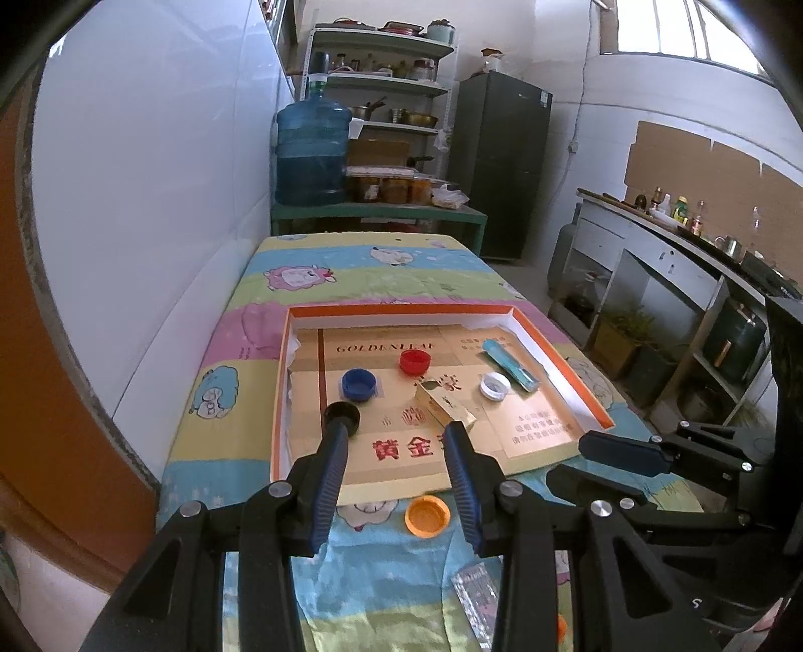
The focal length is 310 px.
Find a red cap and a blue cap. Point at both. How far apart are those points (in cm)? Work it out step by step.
Red cap: pixel (415, 361), depth ≈ 30.8 cm
Blue cap: pixel (358, 384), depth ≈ 27.8 cm
Offset across the image ≈ 5.7 cm
Depth offset = 30.8 - 27.8 = 3.0 cm
Total distance = √(offset across the image² + depth offset²) = √(5.7² + 3.0²) = 6.4 cm
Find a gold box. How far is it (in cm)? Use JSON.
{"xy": [444, 404], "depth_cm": 25.8}
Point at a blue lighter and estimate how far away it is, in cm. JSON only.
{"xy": [510, 363], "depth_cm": 32.5}
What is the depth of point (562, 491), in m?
0.127
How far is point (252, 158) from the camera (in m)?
0.546
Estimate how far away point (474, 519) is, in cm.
7.1
